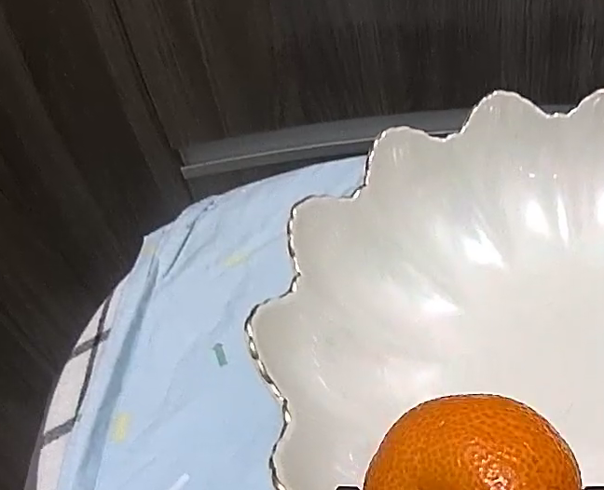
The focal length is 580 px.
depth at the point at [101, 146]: 56.1 cm
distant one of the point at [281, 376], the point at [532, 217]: the point at [532, 217]
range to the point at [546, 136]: 27.6 cm
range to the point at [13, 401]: 76.6 cm
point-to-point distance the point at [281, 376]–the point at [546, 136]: 18.4 cm
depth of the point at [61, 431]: 28.9 cm
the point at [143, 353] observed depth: 30.2 cm
